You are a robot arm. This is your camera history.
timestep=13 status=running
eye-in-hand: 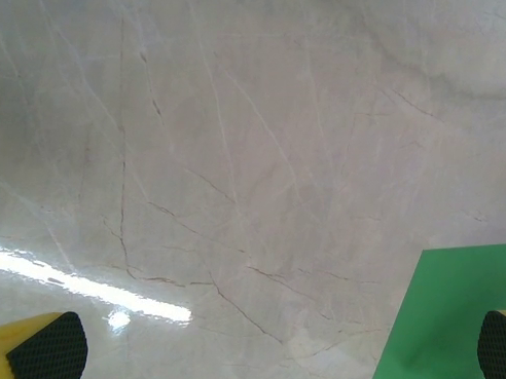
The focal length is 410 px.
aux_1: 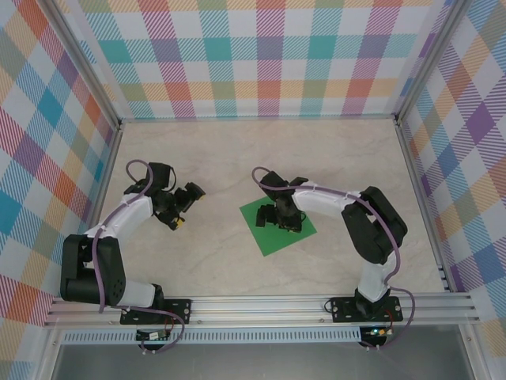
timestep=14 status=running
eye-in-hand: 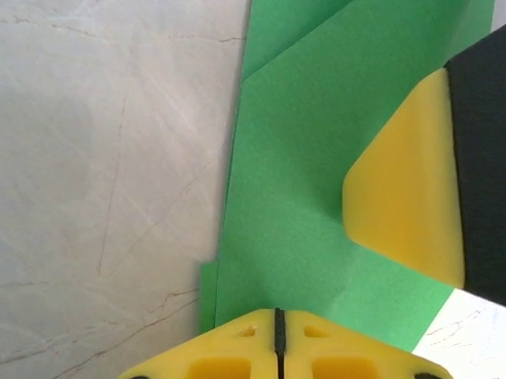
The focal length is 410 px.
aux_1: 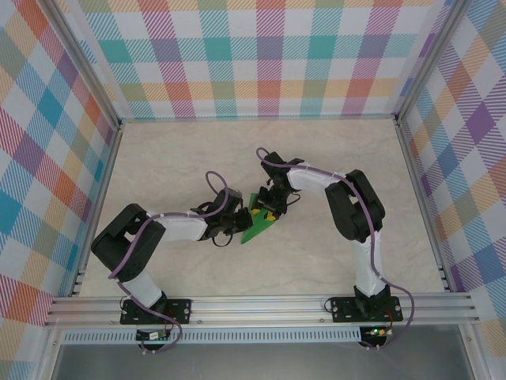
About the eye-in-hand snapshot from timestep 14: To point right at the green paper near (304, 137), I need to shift 0.6 cm to the right and 3.7 cm up.
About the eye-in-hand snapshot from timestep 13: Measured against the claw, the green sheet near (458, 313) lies right.
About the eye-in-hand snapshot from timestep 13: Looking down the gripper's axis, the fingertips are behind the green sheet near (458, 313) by 14.4 cm.
